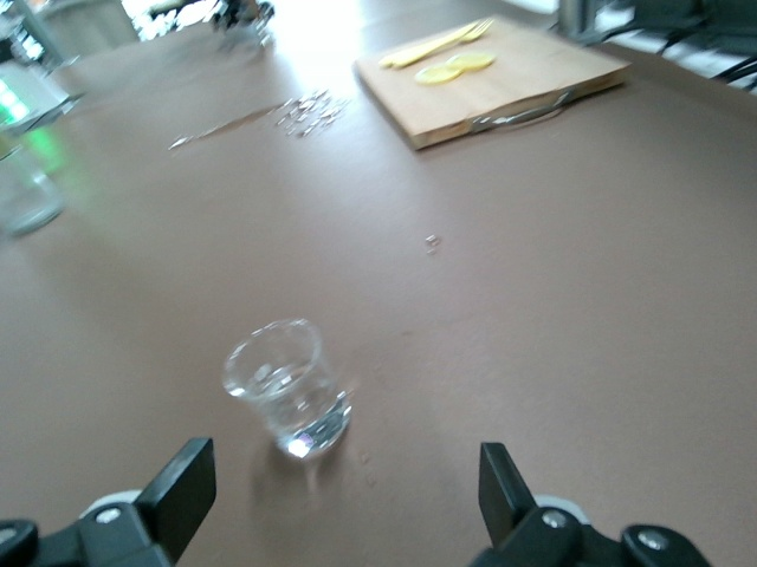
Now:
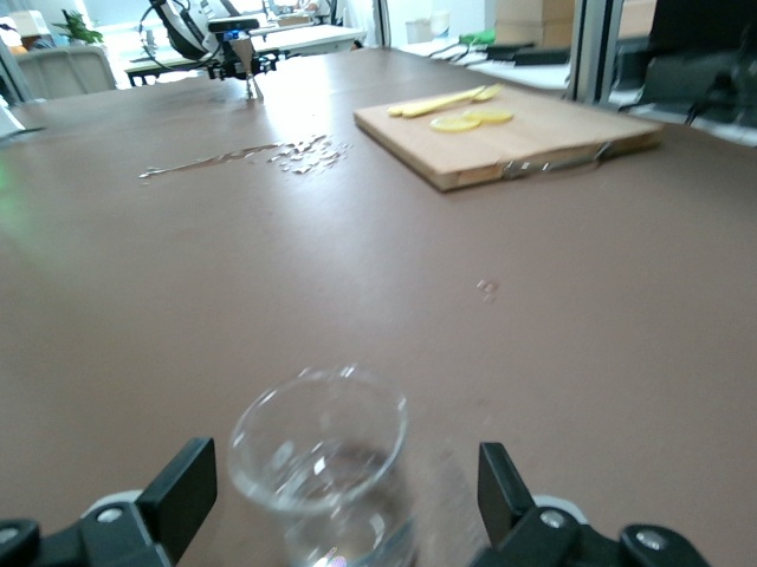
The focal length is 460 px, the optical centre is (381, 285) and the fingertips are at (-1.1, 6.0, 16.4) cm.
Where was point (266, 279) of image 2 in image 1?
[270, 244]
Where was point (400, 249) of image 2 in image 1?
[373, 211]
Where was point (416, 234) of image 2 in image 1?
[389, 195]
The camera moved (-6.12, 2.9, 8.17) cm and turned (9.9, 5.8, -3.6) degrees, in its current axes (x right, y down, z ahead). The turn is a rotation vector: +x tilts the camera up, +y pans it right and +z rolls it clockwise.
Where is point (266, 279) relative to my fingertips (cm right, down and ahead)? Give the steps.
Same point in image 1: (270, 244)
Lens distortion: small
Corrected for the turn = (270, 244) rotated by (-9.9, -5.8, 3.6) degrees = (220, 315)
Disparity in x = 220 − 266 = -46 px
Pixels from centre = 220 − 381 = -161 px
Depth = (focal length × move right − pixels from centre × move ahead) / disparity = (460 × (-6.12) − (-161) × 8.17) / (-46) = (-2815.2 − (-1315.37)) / (-46) = -1499.83 / (-46) = 32.6 cm
Right of the camera = (x − centre x) × depth / focal length = (266 − 381) × 32.6 / 460 = -8.2 cm
Down from the camera = (y − centre y) × depth / focal length = (279 − 285) × 32.6 / 460 = -0.4 cm
Offset = (right, down, depth) − fingertips = (-8.2, -0.4, 32.6) − (-1.1, 6.0, 16.4) = (-7.1, -6.4, 16.2) cm
Would closing now pinch that exact spot? no
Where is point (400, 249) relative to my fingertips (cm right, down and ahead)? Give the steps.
Same point in image 1: (373, 211)
Lens distortion: small
Corrected for the turn = (373, 211) rotated by (-9.9, -5.8, 3.6) degrees = (329, 289)
Disparity in x = 329 − 400 = -71 px
Pixels from centre = 329 − 381 = -52 px
Depth = (focal length × move right − pixels from centre × move ahead) / disparity = (460 × (-6.12) − (-52) × 8.17) / (-71) = (-2815.2 − (-424.84)) / (-71) = -2390.36 / (-71) = 33.7 cm
Right of the camera = (x − centre x) × depth / focal length = (400 − 381) × 33.7 / 460 = 1.4 cm
Down from the camera = (y − centre y) × depth / focal length = (249 − 285) × 33.7 / 460 = -2.6 cm
Offset = (right, down, depth) − fingertips = (1.4, -2.6, 33.7) − (-1.1, 6.0, 16.4) = (2.5, -8.6, 17.3) cm
Would closing now pinch that exact spot? no
